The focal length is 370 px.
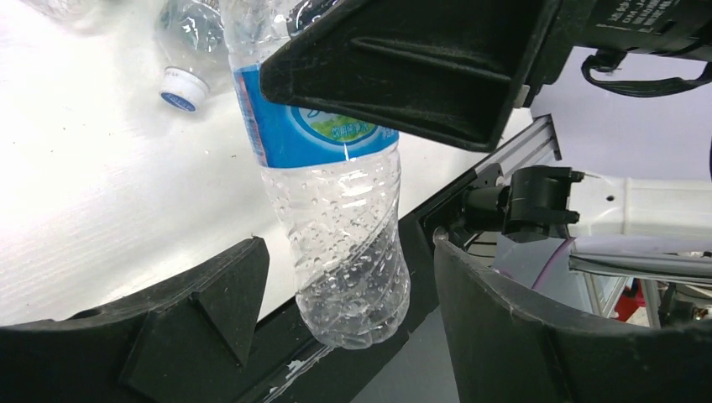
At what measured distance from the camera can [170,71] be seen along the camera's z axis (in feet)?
0.843

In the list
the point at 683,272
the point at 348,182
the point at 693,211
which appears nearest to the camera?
the point at 348,182

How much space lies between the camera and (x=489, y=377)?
0.279ft

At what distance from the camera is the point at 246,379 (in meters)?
0.326

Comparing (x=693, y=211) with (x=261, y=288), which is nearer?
(x=261, y=288)

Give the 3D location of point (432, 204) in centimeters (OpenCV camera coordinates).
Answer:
(9.5, -0.2, 48.4)

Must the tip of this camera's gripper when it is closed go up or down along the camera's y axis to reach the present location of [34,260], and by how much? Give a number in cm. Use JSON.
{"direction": "down", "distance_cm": 2.0}

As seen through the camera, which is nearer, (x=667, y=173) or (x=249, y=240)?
(x=249, y=240)

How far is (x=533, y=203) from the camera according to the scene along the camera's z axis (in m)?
0.398

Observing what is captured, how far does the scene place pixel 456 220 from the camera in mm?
502

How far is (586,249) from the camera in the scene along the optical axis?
0.724 metres

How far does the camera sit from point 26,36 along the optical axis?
0.242 metres

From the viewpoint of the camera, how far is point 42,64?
0.246m

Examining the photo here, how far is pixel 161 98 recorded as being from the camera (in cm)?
29.1

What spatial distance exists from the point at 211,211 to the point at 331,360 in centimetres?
19.6

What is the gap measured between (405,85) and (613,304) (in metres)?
1.024

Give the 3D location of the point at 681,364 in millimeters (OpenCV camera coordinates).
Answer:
(34, 17, 38)

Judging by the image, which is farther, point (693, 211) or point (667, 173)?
point (667, 173)

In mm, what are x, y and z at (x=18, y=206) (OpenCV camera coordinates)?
(-226, 1, 237)

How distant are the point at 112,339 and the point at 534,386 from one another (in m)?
0.072

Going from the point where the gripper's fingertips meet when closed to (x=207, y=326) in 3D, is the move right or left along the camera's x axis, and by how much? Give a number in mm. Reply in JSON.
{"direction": "left", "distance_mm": 35}

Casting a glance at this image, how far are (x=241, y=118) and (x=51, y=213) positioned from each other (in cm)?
15.7

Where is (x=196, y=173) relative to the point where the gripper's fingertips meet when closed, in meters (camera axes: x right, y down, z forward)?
(-0.134, -0.044, 0.156)

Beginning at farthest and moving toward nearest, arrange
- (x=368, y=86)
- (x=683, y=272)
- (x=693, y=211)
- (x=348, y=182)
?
(x=683, y=272) → (x=693, y=211) → (x=348, y=182) → (x=368, y=86)

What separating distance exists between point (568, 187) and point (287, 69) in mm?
368

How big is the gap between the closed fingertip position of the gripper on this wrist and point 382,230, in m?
0.016

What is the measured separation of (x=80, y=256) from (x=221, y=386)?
0.723 ft
